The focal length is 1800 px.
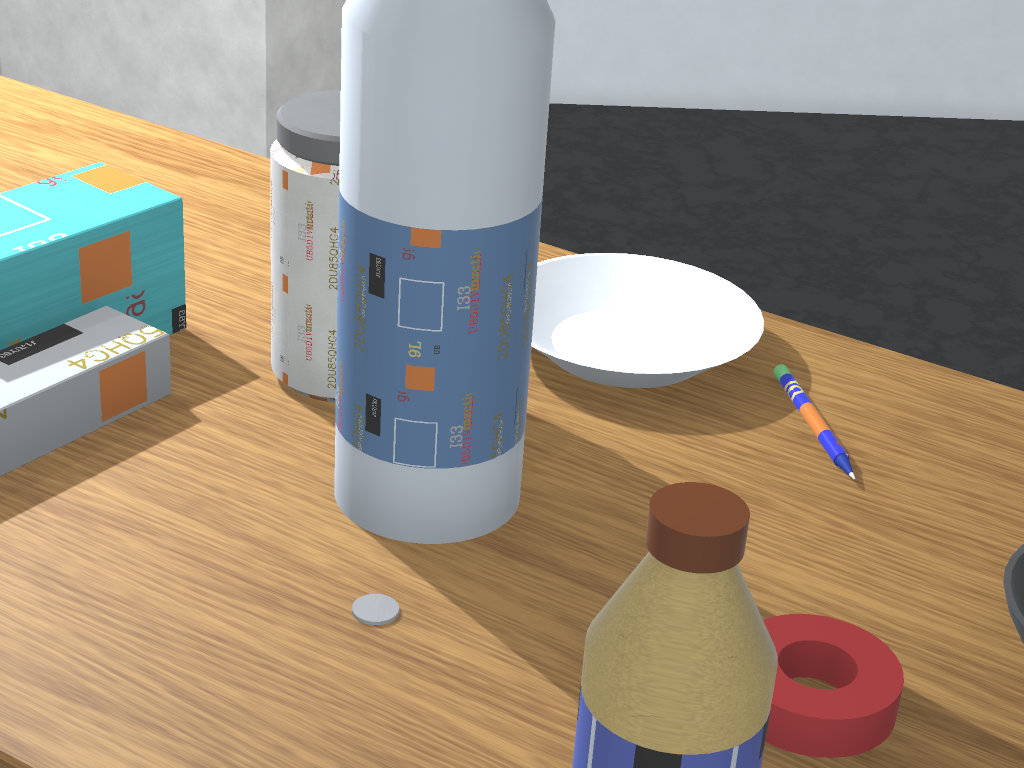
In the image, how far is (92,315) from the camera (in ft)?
3.004

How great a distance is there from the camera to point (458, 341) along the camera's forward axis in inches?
30.24

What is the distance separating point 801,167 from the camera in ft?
11.314

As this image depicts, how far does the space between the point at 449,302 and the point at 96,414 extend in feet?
0.725

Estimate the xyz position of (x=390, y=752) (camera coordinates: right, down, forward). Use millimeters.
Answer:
(-46, 141, 690)

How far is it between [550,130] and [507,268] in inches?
110.80

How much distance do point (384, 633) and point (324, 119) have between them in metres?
0.262

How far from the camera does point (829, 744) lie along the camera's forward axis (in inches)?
27.55

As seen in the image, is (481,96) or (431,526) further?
(431,526)

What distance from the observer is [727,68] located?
3664 mm

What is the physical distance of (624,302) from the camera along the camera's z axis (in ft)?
3.387

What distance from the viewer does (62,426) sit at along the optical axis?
865 mm

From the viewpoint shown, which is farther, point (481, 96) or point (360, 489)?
point (360, 489)

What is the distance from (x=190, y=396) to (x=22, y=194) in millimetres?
140

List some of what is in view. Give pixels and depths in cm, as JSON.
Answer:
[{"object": "bottle", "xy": [680, 647], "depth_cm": 53.6}, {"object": "plate", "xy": [639, 319], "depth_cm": 102.0}]

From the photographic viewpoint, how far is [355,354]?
78.7 centimetres

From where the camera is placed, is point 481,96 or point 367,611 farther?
point 367,611

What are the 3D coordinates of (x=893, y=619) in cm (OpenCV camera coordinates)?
(16.6, 10.3, 78.7)
